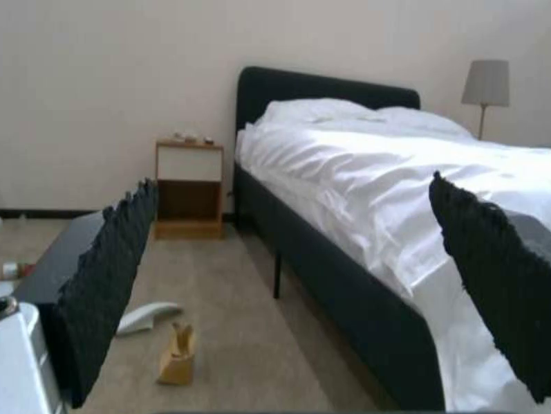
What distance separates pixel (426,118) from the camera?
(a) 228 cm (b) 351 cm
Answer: (a) 228 cm
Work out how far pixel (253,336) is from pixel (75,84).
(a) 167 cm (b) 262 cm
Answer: (a) 167 cm
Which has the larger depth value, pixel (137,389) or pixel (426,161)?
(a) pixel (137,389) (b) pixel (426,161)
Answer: (a) pixel (137,389)
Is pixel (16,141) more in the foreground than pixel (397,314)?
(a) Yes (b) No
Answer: (b) No
